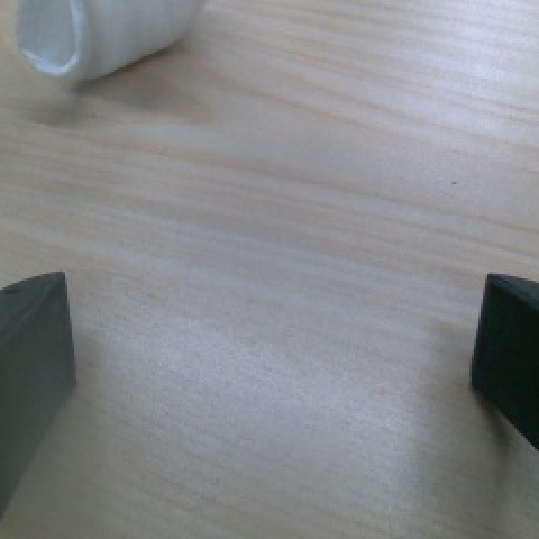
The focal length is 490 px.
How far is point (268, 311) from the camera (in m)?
0.112
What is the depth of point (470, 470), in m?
0.097
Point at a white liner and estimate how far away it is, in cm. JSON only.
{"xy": [102, 34], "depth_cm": 12.7}
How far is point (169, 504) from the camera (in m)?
0.094
